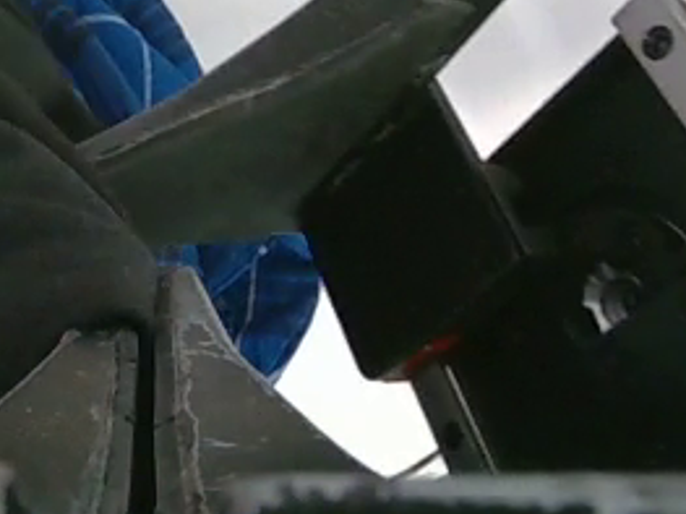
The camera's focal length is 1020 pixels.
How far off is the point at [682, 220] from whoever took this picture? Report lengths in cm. 18.6 cm
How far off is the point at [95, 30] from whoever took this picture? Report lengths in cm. 45.6 cm
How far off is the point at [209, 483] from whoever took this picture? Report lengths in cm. 7.4 cm
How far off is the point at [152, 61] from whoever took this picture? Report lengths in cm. 47.2 cm
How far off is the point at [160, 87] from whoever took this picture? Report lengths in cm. 47.1 cm
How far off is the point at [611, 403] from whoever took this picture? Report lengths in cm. 18.1 cm
